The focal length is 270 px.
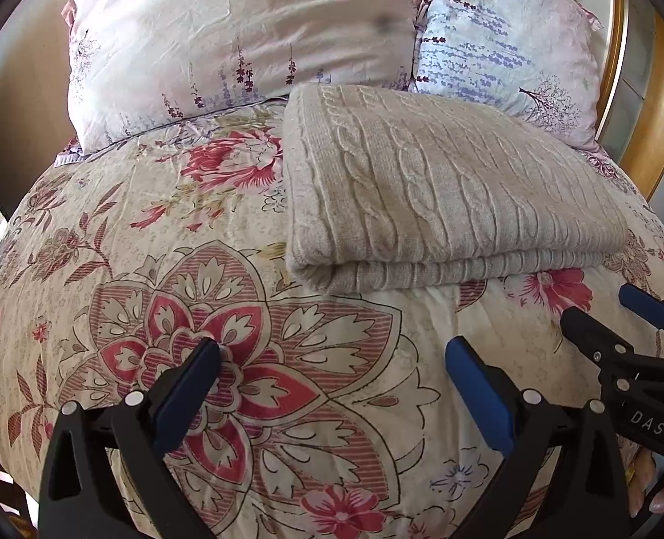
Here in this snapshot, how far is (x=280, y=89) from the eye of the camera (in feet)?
0.921

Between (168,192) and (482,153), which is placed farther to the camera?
(168,192)

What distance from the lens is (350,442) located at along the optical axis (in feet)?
0.290

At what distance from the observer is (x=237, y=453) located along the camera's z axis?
3.37 inches

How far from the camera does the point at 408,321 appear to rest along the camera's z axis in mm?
120

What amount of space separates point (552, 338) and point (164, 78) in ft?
1.387

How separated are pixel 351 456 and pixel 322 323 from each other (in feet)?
0.194

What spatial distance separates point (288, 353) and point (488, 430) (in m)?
0.084

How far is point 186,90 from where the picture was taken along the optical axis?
23.9 centimetres

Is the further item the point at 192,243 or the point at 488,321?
the point at 192,243

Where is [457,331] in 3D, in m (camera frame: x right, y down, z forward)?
(0.059, 0.029, 0.116)

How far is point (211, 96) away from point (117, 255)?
0.228 m

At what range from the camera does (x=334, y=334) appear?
11.7cm

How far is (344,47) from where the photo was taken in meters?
0.247

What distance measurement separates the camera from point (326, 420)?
0.094 meters

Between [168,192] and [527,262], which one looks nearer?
[527,262]

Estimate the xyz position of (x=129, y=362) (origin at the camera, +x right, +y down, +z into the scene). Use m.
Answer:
(-0.103, 0.048, 0.105)
